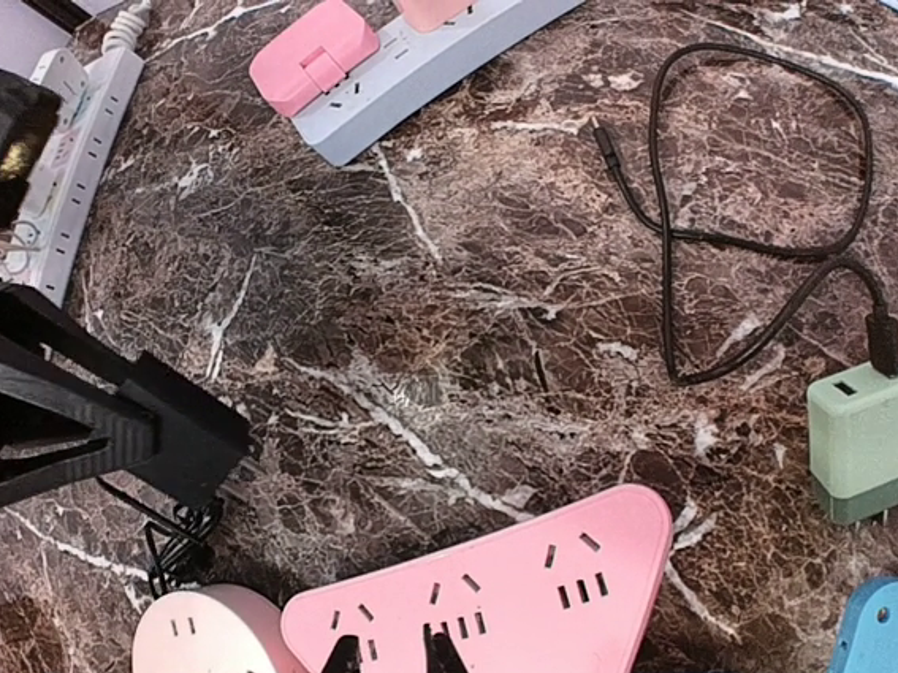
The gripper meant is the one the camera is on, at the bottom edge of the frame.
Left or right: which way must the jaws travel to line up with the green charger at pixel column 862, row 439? Right, I think.
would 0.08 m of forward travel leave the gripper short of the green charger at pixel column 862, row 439 Nope.
